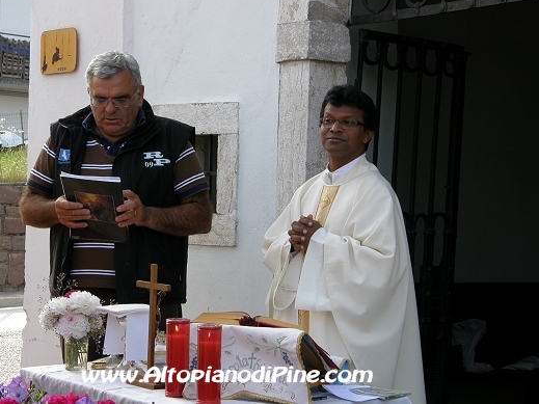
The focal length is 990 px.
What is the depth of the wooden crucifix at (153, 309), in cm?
331.2
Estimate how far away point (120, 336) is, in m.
3.471
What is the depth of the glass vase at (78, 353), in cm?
352.3
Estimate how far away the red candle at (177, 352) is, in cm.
311.3
